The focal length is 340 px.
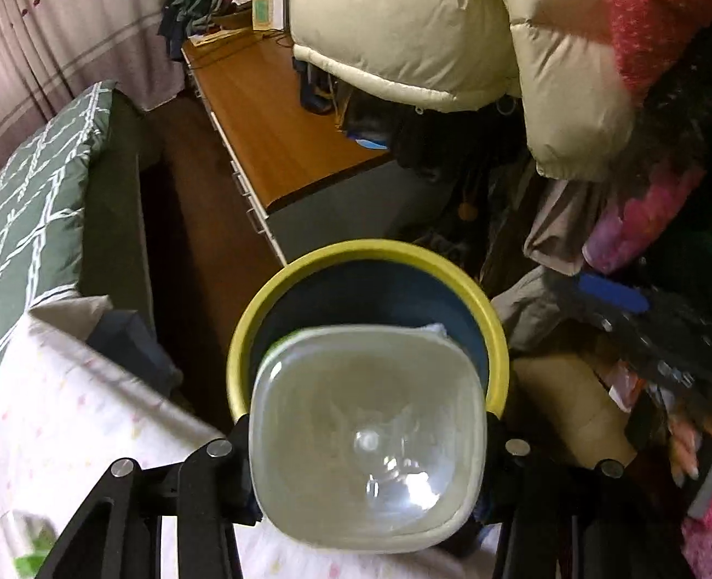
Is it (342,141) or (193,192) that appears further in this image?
(193,192)

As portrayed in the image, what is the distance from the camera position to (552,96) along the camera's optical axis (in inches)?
6.57

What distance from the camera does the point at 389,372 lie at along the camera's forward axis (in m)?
0.089

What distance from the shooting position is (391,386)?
89 millimetres

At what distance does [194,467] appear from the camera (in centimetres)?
6.7

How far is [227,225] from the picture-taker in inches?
53.28

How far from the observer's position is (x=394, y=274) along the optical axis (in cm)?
33.1

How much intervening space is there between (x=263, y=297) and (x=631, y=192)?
0.345m

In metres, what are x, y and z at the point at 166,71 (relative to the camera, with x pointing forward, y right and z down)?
(1.821, -1.415, -1.638)

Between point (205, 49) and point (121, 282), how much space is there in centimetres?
105.9

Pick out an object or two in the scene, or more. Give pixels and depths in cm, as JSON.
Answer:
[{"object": "plastic bottle", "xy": [369, 437], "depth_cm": 8.7}, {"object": "yellow-rimmed bin", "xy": [306, 272], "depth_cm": 31.5}]

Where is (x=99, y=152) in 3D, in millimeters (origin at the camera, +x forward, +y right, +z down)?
(832, -874, -475)

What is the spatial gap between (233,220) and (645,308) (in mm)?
1433

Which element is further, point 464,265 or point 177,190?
point 177,190

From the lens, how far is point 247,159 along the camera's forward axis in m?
0.599

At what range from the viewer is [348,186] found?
0.578 metres

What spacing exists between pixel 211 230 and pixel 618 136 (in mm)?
1442
